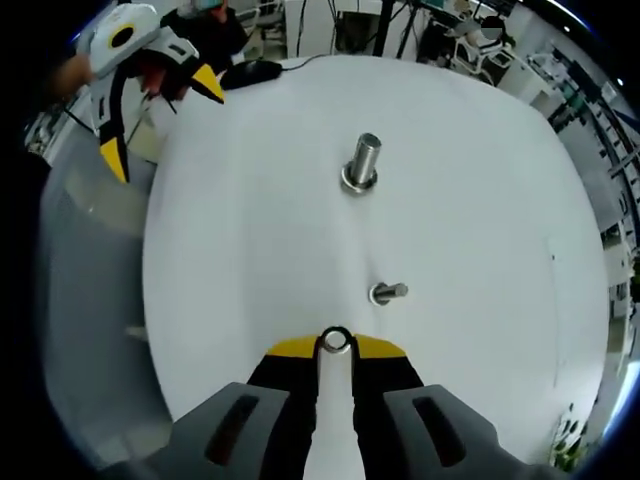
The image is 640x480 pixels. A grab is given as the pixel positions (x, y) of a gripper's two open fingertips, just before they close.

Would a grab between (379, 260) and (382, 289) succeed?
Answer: No

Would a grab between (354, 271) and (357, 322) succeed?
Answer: No

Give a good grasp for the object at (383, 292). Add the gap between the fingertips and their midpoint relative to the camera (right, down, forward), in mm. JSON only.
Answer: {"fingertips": [[384, 273], [390, 313]], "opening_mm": 31, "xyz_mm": [45, 37, 154]}

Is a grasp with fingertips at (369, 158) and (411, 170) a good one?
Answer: No

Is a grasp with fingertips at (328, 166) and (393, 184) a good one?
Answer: Yes

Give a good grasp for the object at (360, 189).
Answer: [[337, 163], [386, 163]]

